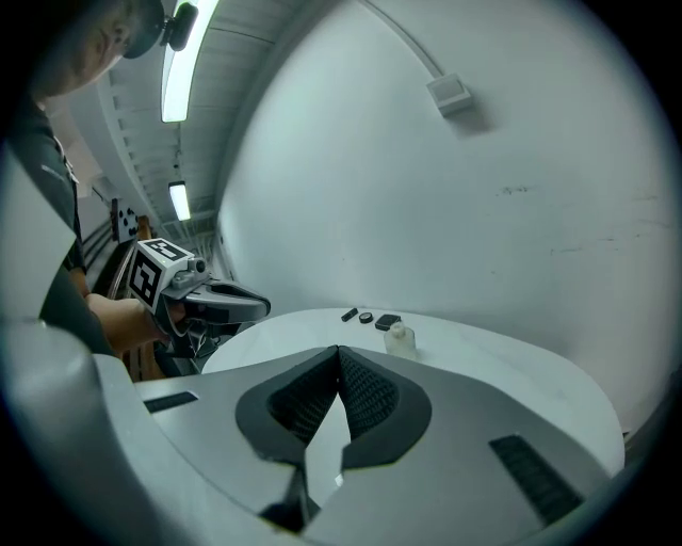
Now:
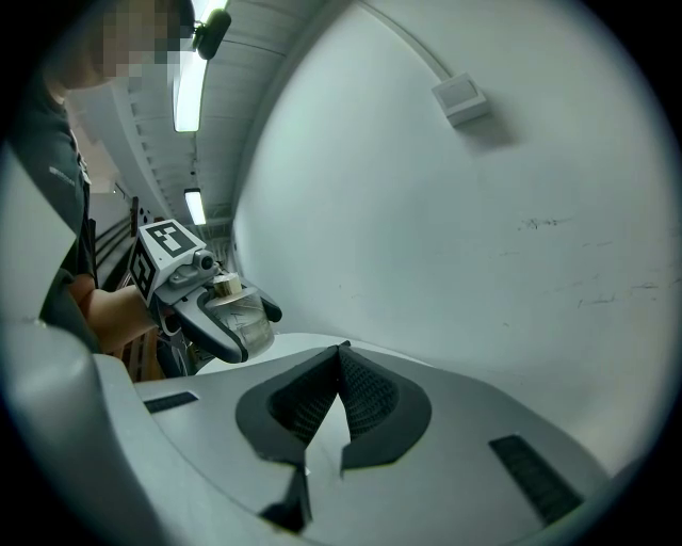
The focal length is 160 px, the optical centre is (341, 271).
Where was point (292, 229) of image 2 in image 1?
[290, 213]
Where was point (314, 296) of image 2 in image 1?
[316, 275]
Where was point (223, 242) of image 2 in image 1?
[207, 237]
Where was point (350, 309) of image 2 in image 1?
[354, 281]
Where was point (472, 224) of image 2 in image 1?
[459, 195]
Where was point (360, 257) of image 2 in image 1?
[363, 231]
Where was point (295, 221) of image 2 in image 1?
[293, 204]
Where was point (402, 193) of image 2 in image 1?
[400, 172]
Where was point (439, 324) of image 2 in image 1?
[437, 281]
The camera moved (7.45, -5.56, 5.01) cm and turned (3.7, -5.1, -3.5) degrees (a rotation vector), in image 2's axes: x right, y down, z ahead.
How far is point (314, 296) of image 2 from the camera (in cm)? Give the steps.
In image 1: (316, 275)
Lens distortion: small
With the camera's turn undone = (316, 275) rotated by (-3.7, 5.1, 3.5) degrees = (330, 284)
Disparity in x = 330 - 314 = 16 px
Pixels from centre = 330 - 341 = -11 px
Depth = (focal length × move right - pixels from centre × move ahead) / disparity = (160 × 7.45 - (-11) × 5.01) / 16 = (1192 - (-55.11)) / 16 = 1247.11 / 16 = 77.9 cm
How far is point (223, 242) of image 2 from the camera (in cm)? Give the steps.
In image 1: (207, 237)
Lens distortion: too large to triangulate
Depth by eye ≈ 350.8 cm
